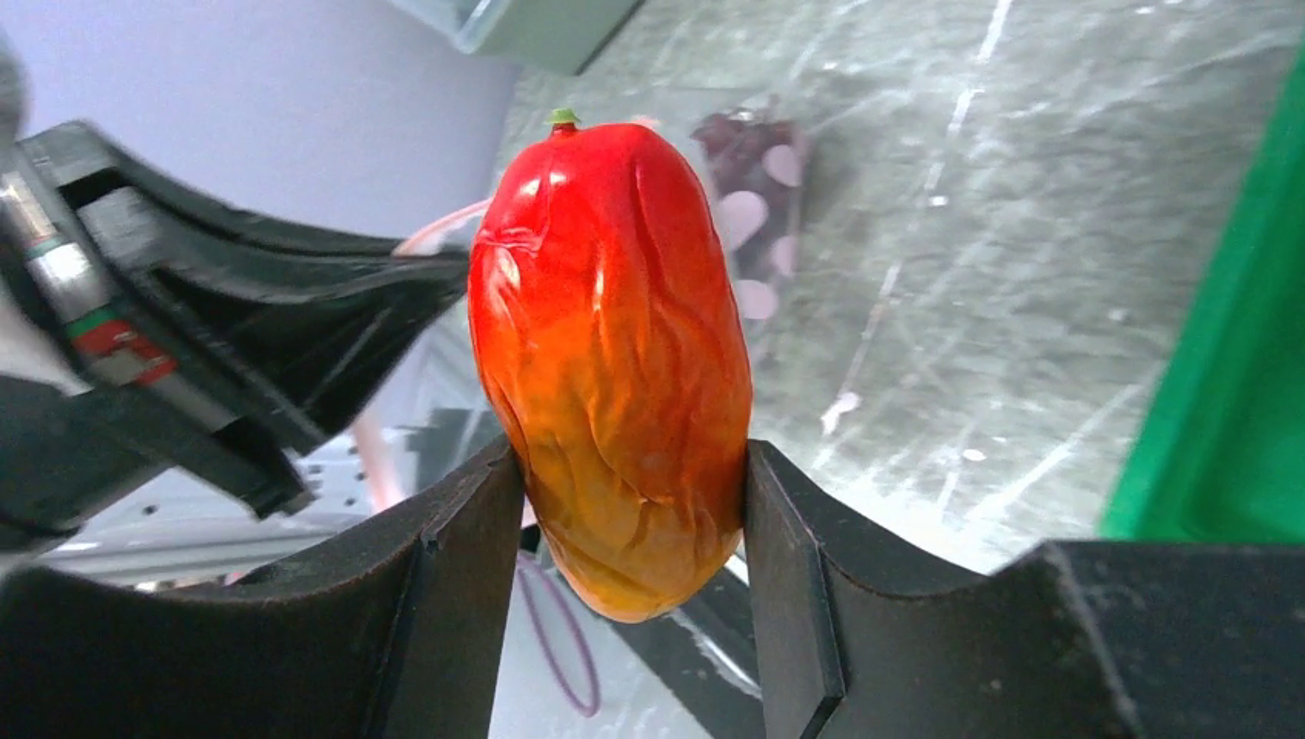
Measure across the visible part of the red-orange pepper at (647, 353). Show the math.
Real span ≈ 5.0 cm
Opposite edges: (486, 394), (741, 330)
Apparent span = sqrt((741 - 486)^2 + (394 - 330)^2) = 263 px
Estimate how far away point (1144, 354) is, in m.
0.301
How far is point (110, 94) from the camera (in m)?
0.540
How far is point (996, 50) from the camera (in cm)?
36.0
